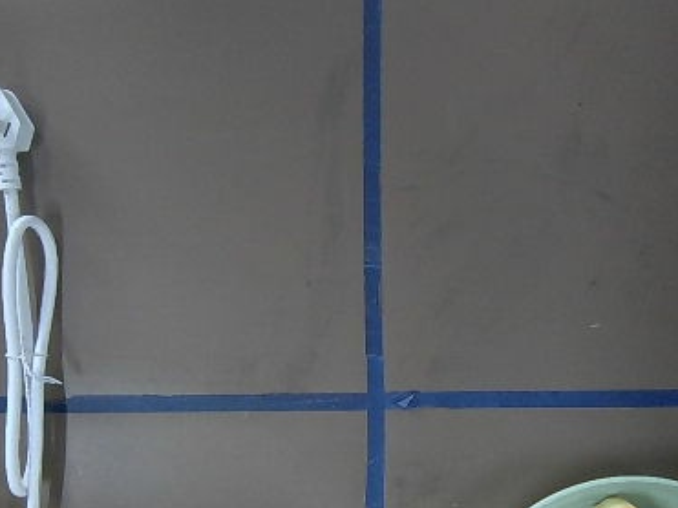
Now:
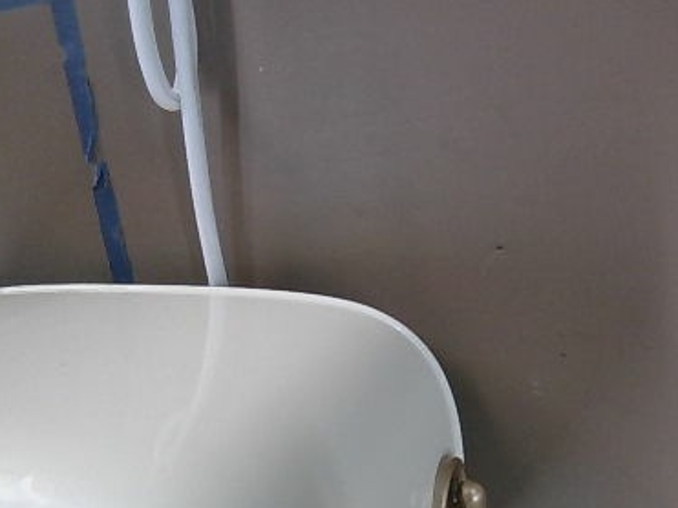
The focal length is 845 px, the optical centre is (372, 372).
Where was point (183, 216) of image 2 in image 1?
out of view
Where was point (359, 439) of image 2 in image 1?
out of view
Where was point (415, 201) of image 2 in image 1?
out of view
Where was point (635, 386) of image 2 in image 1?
out of view
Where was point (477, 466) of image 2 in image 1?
out of view
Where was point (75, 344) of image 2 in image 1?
out of view
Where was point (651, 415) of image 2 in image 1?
out of view
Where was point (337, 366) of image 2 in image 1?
out of view
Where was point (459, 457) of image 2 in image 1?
out of view
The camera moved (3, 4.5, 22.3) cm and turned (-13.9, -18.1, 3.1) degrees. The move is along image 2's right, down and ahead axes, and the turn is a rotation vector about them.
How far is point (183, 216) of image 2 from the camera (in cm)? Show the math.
Same point in image 1: out of view, so can't triangulate
Estimated depth ≈ 32.1 cm
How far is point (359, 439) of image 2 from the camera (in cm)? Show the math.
Same point in image 1: out of view, so can't triangulate
Estimated depth ≈ 23.5 cm
